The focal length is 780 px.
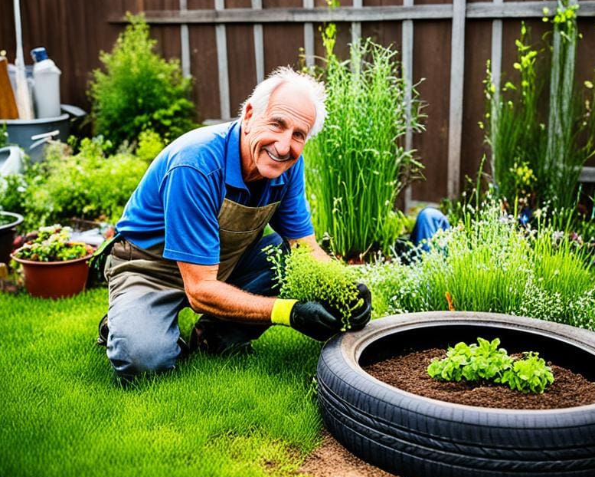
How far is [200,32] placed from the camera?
24.3ft

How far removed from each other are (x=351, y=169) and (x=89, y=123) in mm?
4434

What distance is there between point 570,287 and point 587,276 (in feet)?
0.40

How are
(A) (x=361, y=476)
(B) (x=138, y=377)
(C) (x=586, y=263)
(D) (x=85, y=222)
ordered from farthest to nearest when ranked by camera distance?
(D) (x=85, y=222) > (C) (x=586, y=263) > (B) (x=138, y=377) > (A) (x=361, y=476)

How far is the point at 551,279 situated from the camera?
3.72m

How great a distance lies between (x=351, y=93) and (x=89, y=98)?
442 centimetres

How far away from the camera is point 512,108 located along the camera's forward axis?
5464mm

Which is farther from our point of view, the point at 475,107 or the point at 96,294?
the point at 475,107

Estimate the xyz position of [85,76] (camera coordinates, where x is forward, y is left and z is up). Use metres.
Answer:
(8.32, 2.25, 1.72)

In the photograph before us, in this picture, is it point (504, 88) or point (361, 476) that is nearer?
point (361, 476)

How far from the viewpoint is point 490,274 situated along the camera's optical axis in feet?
11.9

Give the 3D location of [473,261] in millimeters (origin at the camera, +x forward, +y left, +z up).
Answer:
(3648, -827, -106)

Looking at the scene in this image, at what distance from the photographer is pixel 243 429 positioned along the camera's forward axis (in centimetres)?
283

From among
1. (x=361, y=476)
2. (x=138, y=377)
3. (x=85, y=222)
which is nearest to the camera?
(x=361, y=476)

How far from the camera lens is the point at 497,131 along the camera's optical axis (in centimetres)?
556

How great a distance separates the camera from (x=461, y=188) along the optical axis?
6183 mm

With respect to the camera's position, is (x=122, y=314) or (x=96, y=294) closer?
(x=122, y=314)

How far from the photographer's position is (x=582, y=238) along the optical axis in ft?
16.7

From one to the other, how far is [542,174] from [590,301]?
6.59ft

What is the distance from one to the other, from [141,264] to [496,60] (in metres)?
3.53

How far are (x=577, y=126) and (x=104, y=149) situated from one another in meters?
3.96

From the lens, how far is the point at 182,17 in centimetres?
743

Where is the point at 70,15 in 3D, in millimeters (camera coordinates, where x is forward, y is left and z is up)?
(8234, 2389, 2346)
